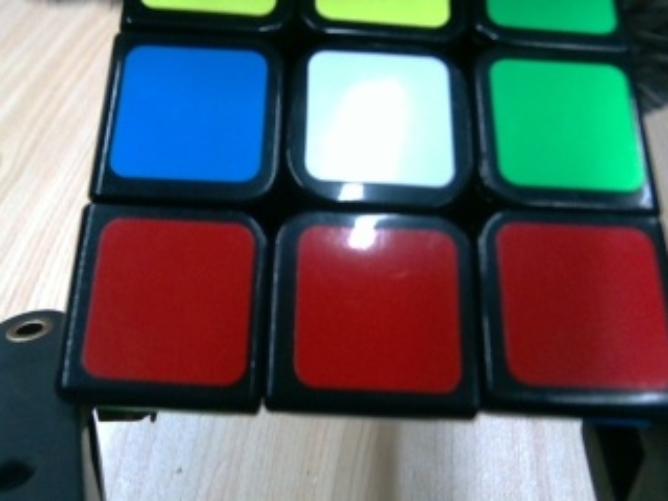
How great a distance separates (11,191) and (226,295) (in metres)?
0.23

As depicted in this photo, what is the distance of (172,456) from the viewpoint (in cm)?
14.8

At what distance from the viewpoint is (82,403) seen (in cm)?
5.7

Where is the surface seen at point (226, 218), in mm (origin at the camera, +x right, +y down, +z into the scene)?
(-15, -5, 62)

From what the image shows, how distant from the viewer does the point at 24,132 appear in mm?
248

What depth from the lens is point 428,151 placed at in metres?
0.07

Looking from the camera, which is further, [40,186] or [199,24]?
[40,186]

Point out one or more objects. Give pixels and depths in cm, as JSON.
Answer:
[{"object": "cube", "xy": [380, 209], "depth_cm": 6.5}]

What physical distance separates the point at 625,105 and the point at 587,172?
1.3 centimetres

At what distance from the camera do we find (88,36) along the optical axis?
0.30 metres

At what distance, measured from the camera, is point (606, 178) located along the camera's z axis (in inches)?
2.69

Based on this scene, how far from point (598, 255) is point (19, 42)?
0.39 metres

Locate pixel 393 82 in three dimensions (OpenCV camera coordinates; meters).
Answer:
(0.009, -0.025, 0.069)

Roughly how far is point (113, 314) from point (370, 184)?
3.9 cm

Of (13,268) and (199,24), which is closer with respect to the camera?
(199,24)

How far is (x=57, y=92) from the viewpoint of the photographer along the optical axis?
0.879 ft

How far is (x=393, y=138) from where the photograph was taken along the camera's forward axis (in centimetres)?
6.7

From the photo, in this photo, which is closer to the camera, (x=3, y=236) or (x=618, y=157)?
(x=618, y=157)
